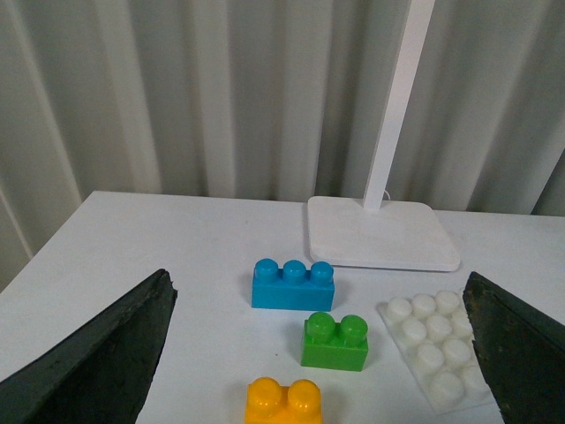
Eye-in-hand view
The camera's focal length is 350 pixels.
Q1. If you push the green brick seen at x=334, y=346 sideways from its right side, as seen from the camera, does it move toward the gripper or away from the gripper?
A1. Toward the gripper.

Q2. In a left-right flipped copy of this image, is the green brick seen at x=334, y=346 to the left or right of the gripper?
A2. Left.

